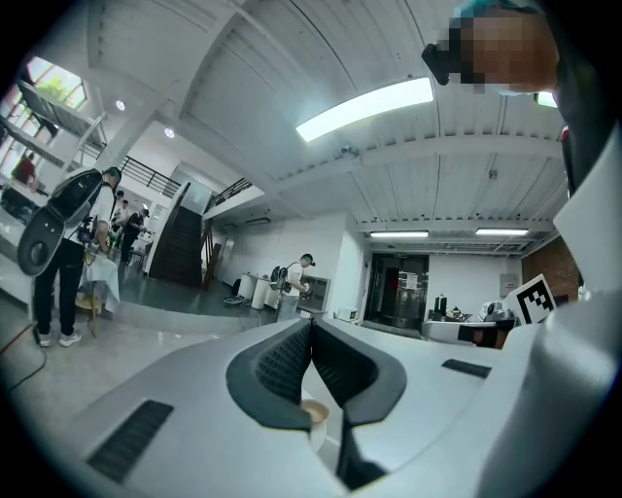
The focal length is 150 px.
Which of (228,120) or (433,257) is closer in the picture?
(228,120)

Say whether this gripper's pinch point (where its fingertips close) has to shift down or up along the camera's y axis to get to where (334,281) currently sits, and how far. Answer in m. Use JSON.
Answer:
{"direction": "down", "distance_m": 0.669}

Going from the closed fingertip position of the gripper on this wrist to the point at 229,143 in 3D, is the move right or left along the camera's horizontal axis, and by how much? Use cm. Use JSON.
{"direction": "left", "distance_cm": 141.9}

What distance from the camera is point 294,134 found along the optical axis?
1.813m

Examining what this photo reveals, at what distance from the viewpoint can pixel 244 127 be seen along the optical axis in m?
1.751

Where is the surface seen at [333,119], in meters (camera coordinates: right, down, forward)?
(0.206, -1.173, 1.088)

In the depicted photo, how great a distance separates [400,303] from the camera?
4655 millimetres

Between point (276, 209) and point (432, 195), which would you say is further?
point (276, 209)

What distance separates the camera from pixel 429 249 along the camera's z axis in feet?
14.033

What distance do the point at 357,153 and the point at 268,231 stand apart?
13.767 feet

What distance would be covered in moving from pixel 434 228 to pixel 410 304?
294.4 cm

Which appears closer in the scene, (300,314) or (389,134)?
(389,134)

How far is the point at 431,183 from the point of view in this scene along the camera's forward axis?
78.69 inches

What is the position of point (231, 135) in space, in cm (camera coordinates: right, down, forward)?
(-130.3, -183.3, 190.0)

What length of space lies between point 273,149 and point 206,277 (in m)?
3.982

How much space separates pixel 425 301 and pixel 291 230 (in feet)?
16.845

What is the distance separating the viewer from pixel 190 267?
4.195m

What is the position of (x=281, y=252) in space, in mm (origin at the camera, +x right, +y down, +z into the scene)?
(-894, 153, 4338)

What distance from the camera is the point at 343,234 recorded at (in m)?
3.328

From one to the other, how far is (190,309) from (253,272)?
9.638ft

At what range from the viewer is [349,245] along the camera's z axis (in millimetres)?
3610

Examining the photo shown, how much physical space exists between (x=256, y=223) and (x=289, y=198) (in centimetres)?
220.7

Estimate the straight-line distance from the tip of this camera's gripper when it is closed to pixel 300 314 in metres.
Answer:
2.909

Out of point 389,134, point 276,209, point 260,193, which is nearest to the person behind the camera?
point 389,134

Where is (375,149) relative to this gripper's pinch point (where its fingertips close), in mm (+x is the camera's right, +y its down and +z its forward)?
(898, -1436, 1645)

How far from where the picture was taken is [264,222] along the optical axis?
4734 millimetres

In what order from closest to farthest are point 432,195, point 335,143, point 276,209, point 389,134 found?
point 389,134 → point 335,143 → point 432,195 → point 276,209
